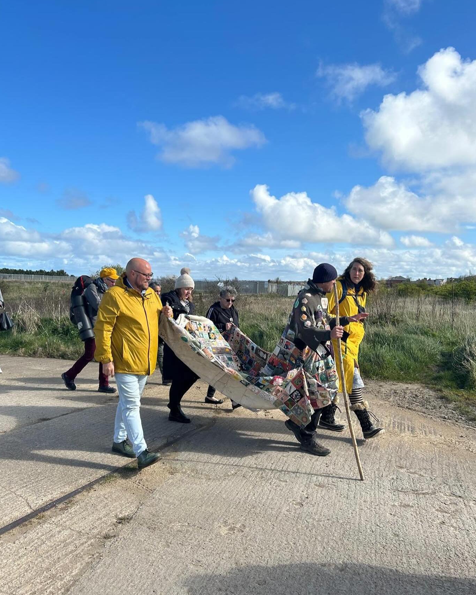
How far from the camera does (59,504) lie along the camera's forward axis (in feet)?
12.1

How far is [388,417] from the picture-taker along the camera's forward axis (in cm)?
636

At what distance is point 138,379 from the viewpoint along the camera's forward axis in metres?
4.73

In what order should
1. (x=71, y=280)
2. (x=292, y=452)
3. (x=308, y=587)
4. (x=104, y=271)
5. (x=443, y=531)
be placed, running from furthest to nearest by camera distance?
(x=71, y=280)
(x=104, y=271)
(x=292, y=452)
(x=443, y=531)
(x=308, y=587)

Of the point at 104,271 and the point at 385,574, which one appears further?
the point at 104,271

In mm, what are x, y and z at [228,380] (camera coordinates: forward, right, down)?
(5082, -103, 897)

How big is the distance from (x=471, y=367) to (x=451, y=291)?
10.5 metres

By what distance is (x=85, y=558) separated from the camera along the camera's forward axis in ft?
9.79

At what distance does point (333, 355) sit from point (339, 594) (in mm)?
2741

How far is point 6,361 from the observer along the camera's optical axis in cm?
1026

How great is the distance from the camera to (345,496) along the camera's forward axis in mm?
3943

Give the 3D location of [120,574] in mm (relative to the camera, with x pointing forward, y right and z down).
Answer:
(2829, -710, 1679)

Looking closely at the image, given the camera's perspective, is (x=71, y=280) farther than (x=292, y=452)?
Yes

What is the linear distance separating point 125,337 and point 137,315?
241 millimetres

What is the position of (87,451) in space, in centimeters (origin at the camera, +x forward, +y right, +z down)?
(489, -157, 160)

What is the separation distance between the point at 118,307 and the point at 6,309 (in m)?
13.8

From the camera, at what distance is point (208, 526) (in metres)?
3.42

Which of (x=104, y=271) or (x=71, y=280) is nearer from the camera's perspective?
(x=104, y=271)

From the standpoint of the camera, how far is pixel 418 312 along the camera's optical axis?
13.6 metres

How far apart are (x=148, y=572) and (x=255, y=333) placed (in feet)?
28.9

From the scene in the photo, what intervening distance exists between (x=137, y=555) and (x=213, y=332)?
10.9ft

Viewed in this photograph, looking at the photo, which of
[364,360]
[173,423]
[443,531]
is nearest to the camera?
[443,531]

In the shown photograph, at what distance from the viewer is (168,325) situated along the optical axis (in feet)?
17.4
